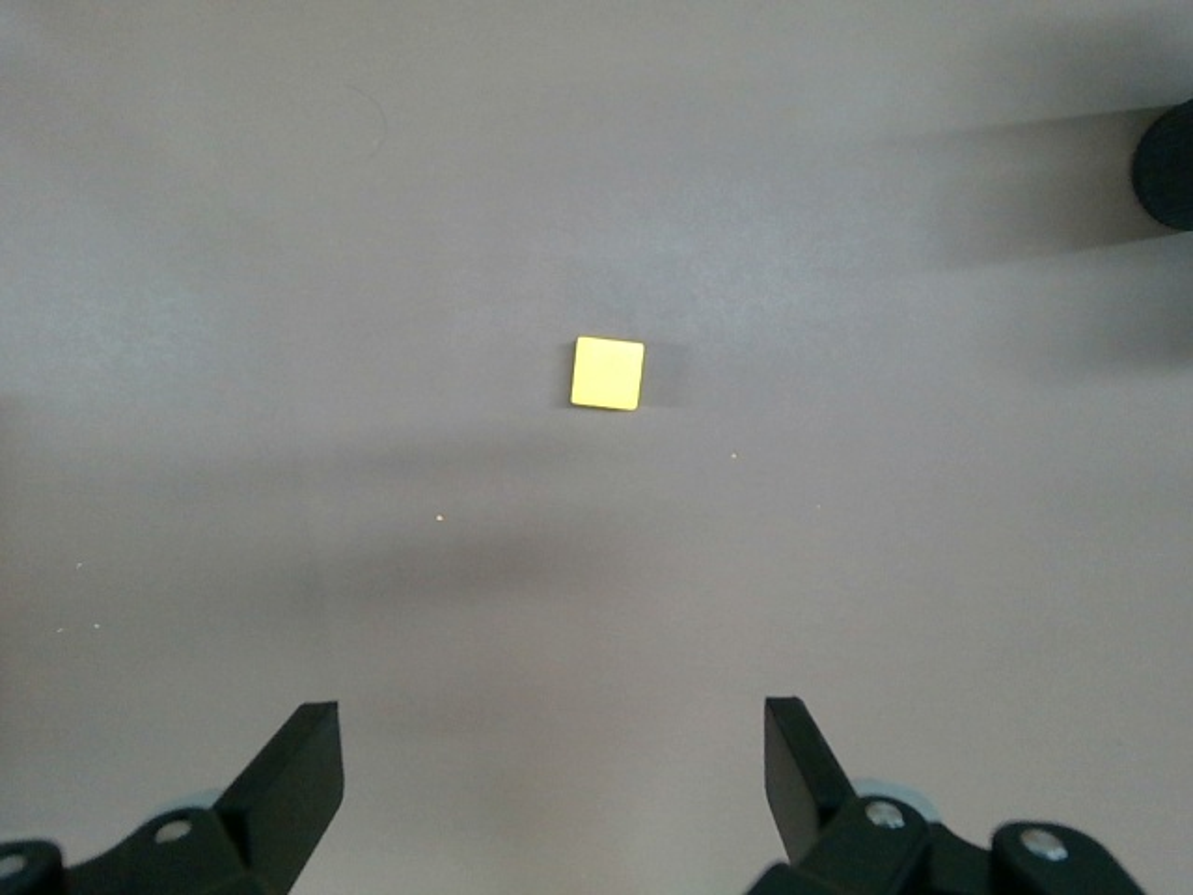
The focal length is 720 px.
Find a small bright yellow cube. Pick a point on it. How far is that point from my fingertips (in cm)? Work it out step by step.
Where the fingertips would meet: at (553, 713), depth ≈ 16.4 cm
Small bright yellow cube: at (606, 381), depth ≈ 54.0 cm
Ahead = object depth − fingertip depth = 54.0 − 16.4 = 37.6 cm
Right of the fingertips ≈ 1.5 cm
Down from the fingertips ≈ -11.1 cm
Straight-line distance = √(ahead² + right² + down²) = √(37.6² + 1.5² + (-11.1)²) = 39.2 cm
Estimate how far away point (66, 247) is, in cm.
56.9
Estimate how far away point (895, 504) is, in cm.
58.9
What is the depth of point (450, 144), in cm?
55.4
